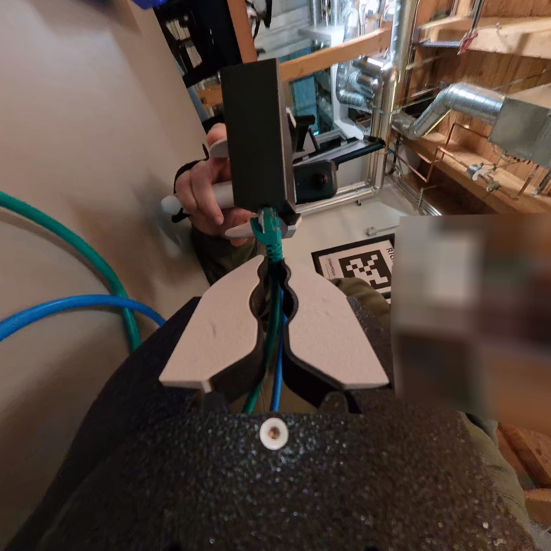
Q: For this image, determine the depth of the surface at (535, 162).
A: 1646mm.
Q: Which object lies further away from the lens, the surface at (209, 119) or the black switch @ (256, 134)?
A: The surface at (209, 119).
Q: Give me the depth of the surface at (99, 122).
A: 193mm.
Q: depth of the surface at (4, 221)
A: 109mm.
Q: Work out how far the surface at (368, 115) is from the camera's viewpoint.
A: 4379mm.
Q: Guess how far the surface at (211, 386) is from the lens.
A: 63mm.
